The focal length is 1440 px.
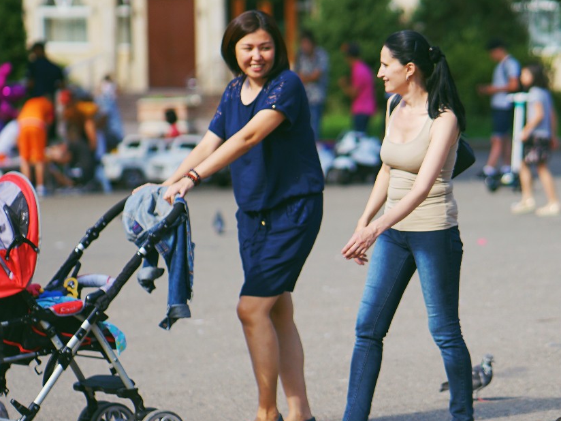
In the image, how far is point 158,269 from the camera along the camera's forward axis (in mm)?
6755

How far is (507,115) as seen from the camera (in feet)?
62.4

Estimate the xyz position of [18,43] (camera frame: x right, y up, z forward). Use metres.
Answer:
(-7.14, 4.57, 39.83)

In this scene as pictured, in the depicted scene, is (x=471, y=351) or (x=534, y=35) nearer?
(x=471, y=351)

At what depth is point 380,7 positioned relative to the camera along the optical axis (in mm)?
38156

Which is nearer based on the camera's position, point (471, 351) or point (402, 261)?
point (402, 261)

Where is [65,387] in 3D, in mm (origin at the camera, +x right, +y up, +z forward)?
(-1273, -1046, 8711)

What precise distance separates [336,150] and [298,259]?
49.0 feet

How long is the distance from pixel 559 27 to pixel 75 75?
1985 centimetres

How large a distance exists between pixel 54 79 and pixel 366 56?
655 inches

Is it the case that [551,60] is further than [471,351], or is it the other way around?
[551,60]

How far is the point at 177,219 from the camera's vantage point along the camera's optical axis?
6561 mm

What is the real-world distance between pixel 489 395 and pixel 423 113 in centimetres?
188

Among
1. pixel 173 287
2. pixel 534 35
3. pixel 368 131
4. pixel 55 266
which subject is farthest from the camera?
pixel 534 35

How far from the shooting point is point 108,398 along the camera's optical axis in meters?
8.85

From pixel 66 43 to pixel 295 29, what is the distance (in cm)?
755

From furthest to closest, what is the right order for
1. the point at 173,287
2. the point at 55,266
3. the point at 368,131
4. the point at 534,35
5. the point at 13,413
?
the point at 534,35
the point at 368,131
the point at 55,266
the point at 13,413
the point at 173,287

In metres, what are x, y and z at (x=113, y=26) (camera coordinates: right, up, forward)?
(-5.19, 5.75, 45.11)

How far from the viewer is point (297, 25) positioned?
44434 millimetres

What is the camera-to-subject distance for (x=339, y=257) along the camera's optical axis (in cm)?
1387

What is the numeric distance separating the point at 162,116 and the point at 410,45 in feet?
94.8

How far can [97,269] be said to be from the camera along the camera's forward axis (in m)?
13.4

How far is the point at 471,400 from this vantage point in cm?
660
